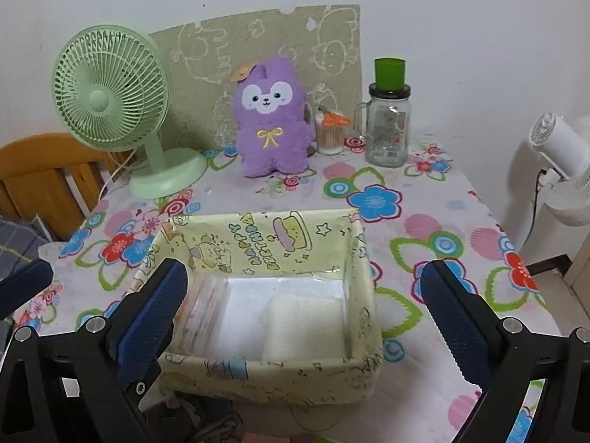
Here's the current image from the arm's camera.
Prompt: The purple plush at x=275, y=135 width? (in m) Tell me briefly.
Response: Around 0.121 m across.

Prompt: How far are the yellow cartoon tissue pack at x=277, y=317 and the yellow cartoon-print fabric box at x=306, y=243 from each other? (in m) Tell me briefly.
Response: 0.077 m

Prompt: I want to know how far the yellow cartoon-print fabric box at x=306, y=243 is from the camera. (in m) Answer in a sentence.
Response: Its depth is about 0.285 m.

